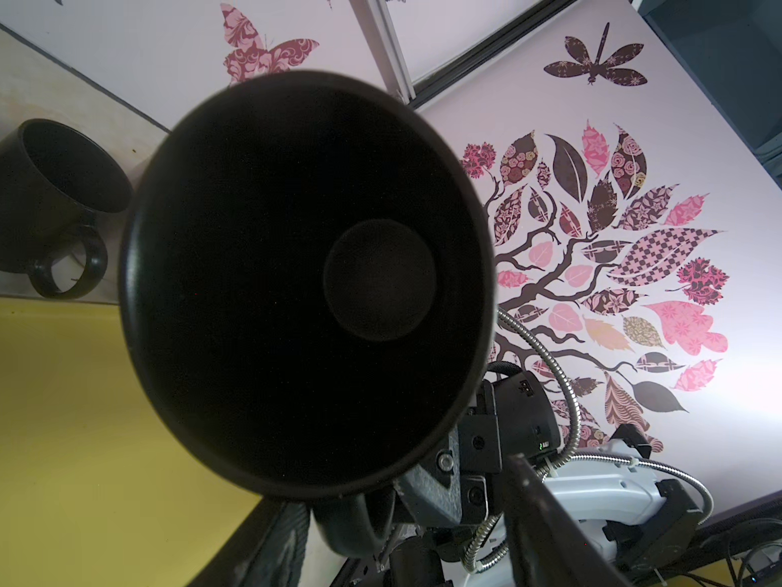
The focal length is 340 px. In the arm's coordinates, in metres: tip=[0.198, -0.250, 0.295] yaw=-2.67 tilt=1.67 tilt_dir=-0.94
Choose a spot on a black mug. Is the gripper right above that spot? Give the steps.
Black mug: at (40, 192)
Where the gripper would land: (358, 507)
Gap right in the picture ≈ -0.196 m
Gap up in the picture ≈ 0.181 m
Picture right, in the arm's axes = (cos(yaw), sin(yaw)) = (cos(-2.67), sin(-2.67)) = (-0.891, -0.454)
Picture up, in the arm's axes = (-sin(yaw), cos(yaw)) = (0.454, -0.891)
Move = gap right * picture right + gap up * picture up = -0.196 * (-0.891, -0.454) + 0.181 * (0.454, -0.891) = (0.257, -0.072) m
New position = tip + move = (0.198, -0.250) + (0.257, -0.072) = (0.455, -0.322) m
Length of the move = sqrt(0.257^2 + (-0.072)^2) = 0.267 m
Lined up (within 0.02 m)? 0.267 >= 0.02, so no
